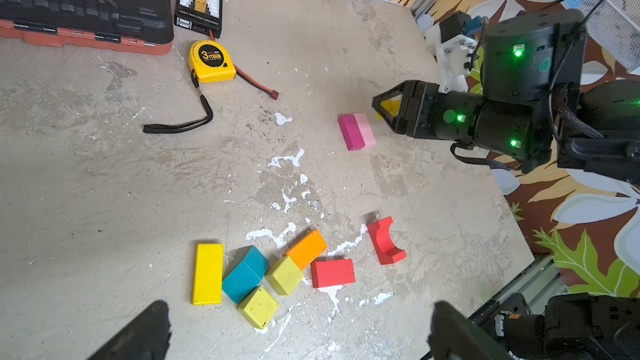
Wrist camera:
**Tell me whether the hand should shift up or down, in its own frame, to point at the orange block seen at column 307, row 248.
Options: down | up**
down

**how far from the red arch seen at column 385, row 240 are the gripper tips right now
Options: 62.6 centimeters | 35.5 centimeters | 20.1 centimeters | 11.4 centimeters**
35.5 centimeters

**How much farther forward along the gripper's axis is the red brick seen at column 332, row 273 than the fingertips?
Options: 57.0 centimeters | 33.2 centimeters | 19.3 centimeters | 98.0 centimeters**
19.3 centimeters

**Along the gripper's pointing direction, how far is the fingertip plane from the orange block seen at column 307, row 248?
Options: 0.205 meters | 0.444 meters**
0.205 meters

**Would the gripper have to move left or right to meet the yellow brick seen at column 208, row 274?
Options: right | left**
left

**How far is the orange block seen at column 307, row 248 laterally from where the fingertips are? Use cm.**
Right by 1.2 centimeters.

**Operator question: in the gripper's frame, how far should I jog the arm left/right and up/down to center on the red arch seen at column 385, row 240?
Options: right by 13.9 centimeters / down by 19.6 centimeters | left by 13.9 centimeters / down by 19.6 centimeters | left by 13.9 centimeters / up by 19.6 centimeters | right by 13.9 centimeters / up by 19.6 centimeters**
right by 13.9 centimeters / down by 19.6 centimeters

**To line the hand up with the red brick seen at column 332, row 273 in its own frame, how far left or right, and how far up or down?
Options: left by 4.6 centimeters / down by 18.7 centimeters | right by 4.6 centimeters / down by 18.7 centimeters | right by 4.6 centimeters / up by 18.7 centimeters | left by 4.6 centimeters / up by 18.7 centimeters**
right by 4.6 centimeters / down by 18.7 centimeters

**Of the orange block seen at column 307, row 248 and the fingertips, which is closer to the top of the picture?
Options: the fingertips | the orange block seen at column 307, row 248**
the orange block seen at column 307, row 248

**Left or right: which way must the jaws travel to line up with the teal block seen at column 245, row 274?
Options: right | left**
left

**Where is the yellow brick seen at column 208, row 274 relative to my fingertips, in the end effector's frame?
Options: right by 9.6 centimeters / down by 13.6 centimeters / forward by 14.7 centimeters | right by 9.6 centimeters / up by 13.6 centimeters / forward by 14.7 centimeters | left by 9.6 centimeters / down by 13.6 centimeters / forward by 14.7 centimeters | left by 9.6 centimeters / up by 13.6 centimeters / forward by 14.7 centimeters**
left by 9.6 centimeters / down by 13.6 centimeters / forward by 14.7 centimeters

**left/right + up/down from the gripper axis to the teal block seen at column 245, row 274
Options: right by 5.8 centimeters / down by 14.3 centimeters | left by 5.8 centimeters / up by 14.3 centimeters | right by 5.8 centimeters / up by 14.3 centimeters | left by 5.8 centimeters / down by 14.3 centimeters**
left by 5.8 centimeters / down by 14.3 centimeters

